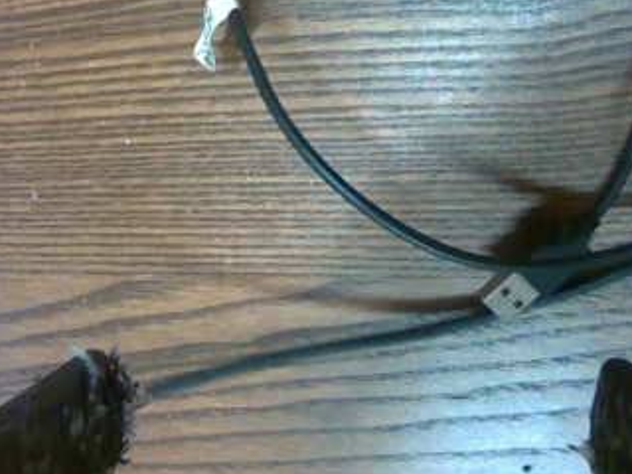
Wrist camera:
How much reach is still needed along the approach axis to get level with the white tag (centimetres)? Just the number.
10.1
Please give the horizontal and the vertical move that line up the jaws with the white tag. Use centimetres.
4.0 left and 3.7 up
